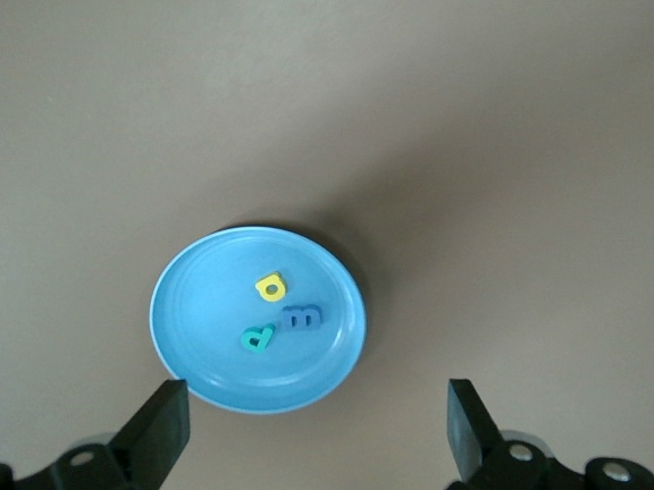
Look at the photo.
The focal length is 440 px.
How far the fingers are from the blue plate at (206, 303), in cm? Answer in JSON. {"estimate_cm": 28.2}
